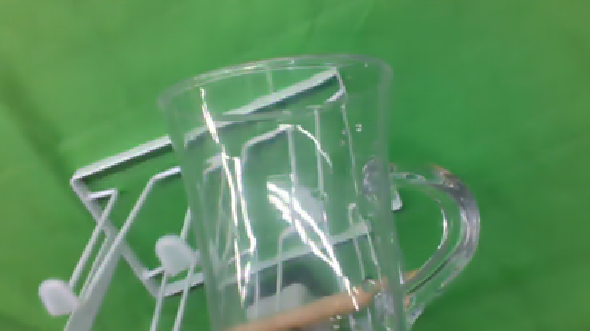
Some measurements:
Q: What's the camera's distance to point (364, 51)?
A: Its depth is about 47.7 cm.
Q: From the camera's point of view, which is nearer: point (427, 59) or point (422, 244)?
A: Point (427, 59) is closer to the camera.
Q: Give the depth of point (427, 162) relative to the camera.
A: 51.9 cm, roughly.
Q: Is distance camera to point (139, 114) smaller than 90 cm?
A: Yep.
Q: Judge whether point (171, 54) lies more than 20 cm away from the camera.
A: Yep.
